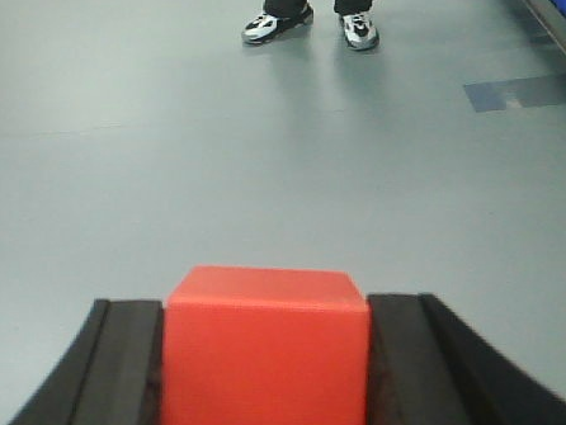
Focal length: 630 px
Which is the far one, the surface at x=130, y=47 or the red block at x=263, y=393? Answer: The surface at x=130, y=47, by depth.
Which is the far one, the surface at x=254, y=107 or the surface at x=300, y=239? Answer: The surface at x=254, y=107, by depth.
Which is the far one, the surface at x=517, y=170 or the surface at x=150, y=18? Answer: The surface at x=150, y=18, by depth.
